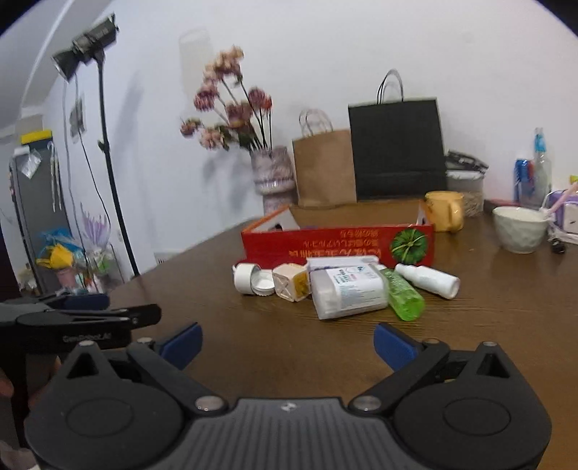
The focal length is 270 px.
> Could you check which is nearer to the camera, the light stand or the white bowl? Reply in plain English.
The white bowl, I think.
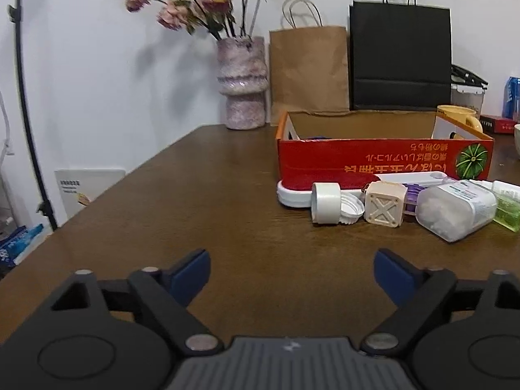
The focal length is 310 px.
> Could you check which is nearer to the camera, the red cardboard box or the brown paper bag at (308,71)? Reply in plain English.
The red cardboard box, I think.
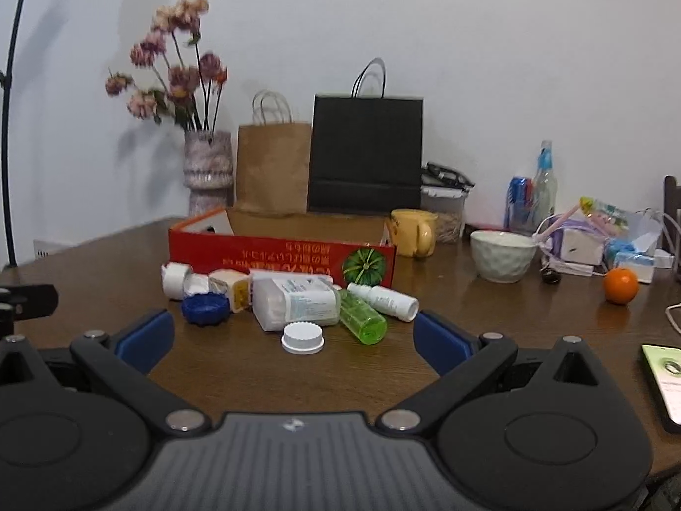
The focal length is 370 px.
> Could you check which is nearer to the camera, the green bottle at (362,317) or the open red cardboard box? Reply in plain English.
The green bottle, I think.
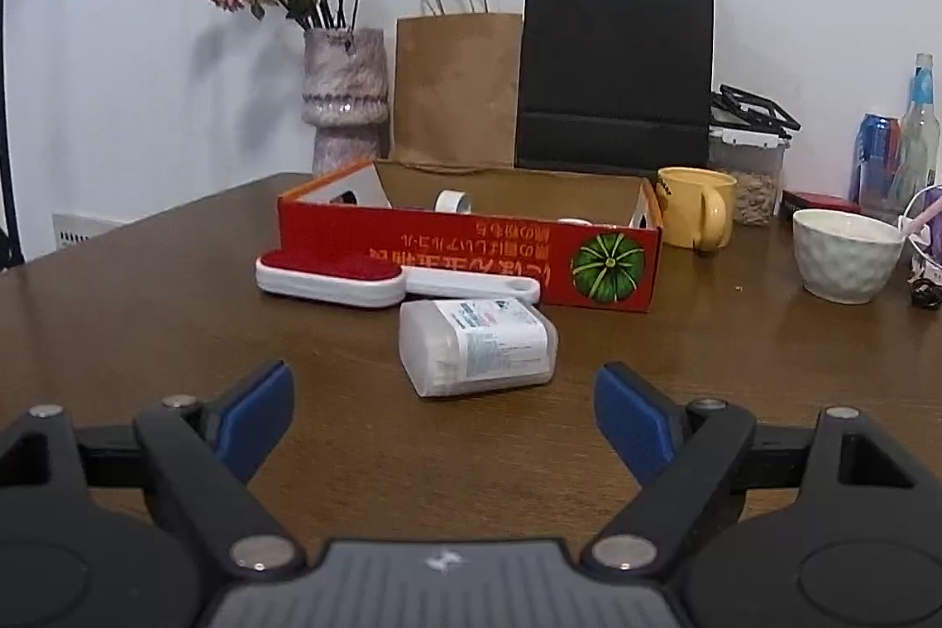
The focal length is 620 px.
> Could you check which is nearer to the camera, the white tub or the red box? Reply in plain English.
The white tub, I think.
